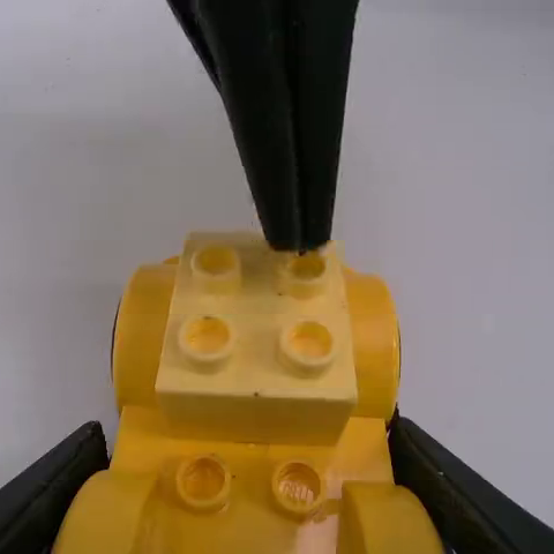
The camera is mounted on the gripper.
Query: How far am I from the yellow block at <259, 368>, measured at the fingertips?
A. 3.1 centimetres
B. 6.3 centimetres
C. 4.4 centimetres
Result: A
